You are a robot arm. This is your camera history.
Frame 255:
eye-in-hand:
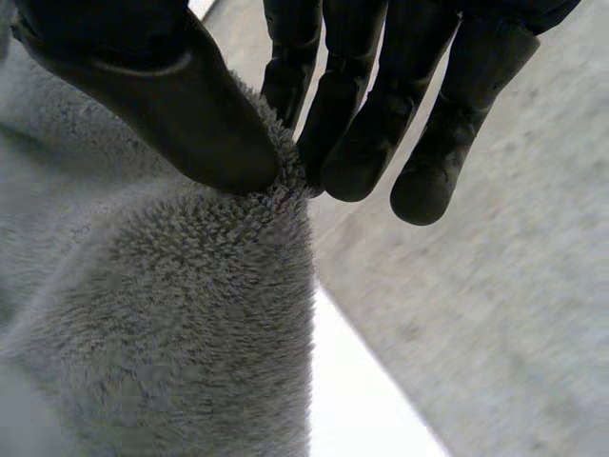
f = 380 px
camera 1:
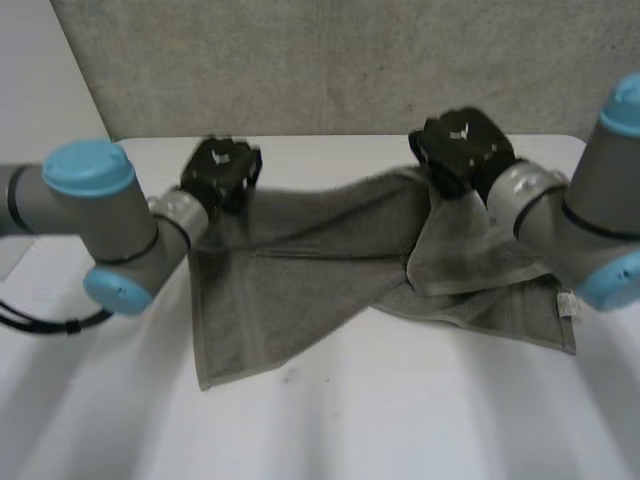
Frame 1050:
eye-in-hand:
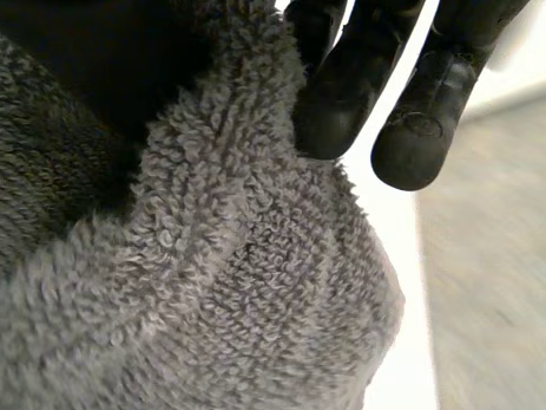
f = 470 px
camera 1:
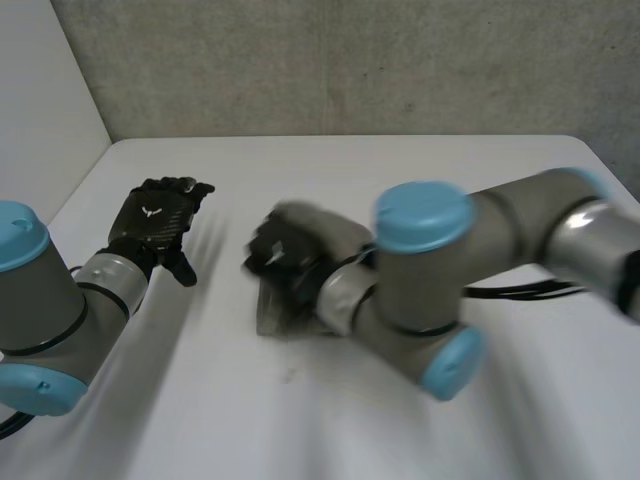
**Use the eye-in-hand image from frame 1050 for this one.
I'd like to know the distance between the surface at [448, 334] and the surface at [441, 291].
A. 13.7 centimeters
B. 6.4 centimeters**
B. 6.4 centimeters

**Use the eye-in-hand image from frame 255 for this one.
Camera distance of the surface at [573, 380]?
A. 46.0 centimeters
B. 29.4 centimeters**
A. 46.0 centimeters

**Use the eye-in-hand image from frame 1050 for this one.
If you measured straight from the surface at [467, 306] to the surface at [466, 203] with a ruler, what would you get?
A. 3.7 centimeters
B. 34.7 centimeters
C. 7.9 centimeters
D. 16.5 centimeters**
D. 16.5 centimeters

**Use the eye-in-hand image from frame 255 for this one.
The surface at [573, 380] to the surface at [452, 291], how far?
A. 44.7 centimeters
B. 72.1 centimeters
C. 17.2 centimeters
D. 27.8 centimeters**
C. 17.2 centimeters

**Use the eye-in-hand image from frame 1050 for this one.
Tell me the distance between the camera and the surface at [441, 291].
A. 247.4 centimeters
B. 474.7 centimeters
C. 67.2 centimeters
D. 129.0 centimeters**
C. 67.2 centimeters

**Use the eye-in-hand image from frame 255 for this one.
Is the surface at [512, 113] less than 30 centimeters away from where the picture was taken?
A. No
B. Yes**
A. No

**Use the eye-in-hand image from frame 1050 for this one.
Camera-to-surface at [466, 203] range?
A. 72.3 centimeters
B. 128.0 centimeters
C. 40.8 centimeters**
A. 72.3 centimeters

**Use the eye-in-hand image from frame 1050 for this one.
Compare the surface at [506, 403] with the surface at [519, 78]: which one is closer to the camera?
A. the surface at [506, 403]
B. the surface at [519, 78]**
A. the surface at [506, 403]

